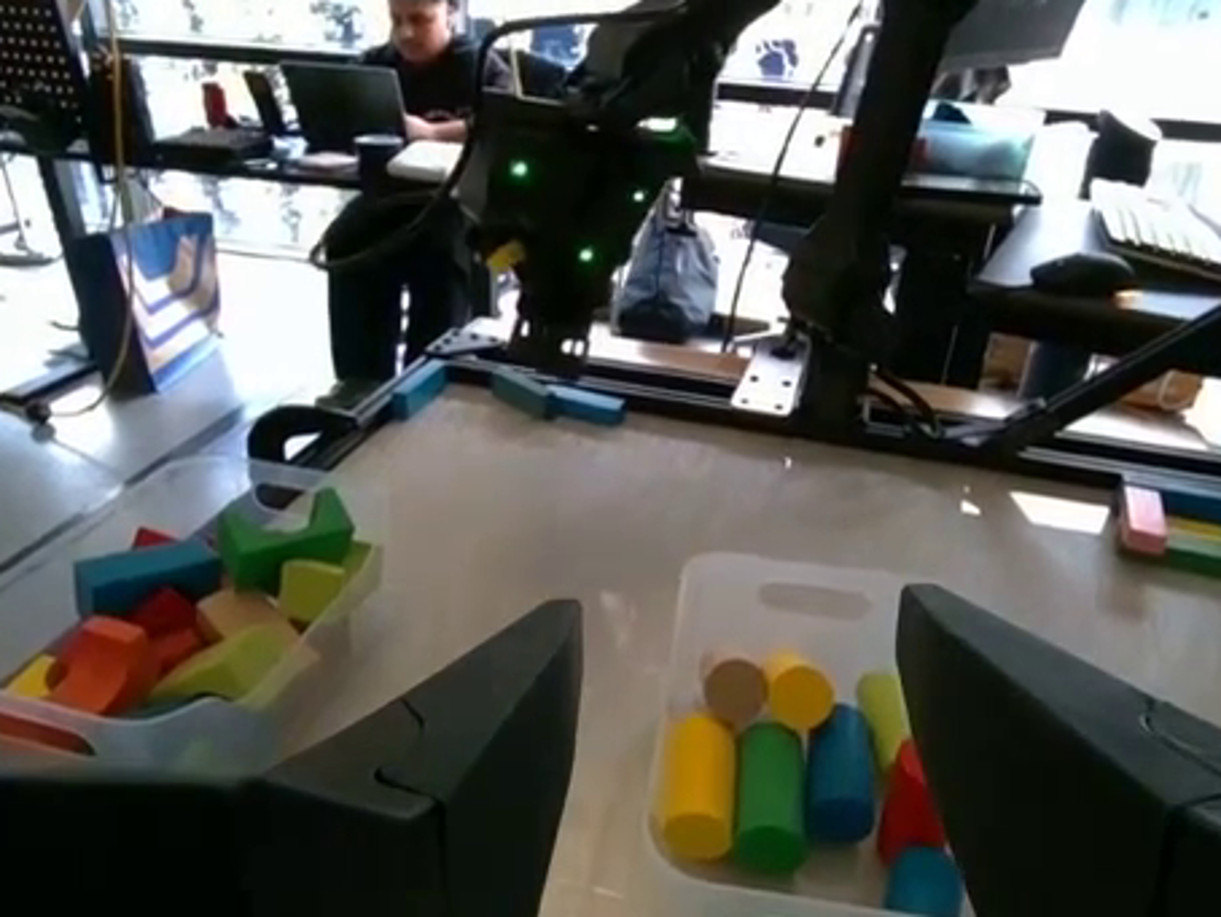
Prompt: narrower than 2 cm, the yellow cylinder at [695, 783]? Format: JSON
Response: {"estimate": false}

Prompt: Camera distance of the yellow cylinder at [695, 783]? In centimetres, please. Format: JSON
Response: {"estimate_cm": 37.4}

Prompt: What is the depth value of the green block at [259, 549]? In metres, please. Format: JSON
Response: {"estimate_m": 0.428}

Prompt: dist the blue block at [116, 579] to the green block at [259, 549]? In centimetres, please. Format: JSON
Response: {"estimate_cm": 6.6}

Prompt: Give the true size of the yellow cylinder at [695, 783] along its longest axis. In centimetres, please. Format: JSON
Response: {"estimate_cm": 6.3}

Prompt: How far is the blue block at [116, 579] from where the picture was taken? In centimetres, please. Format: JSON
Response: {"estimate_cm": 41.4}

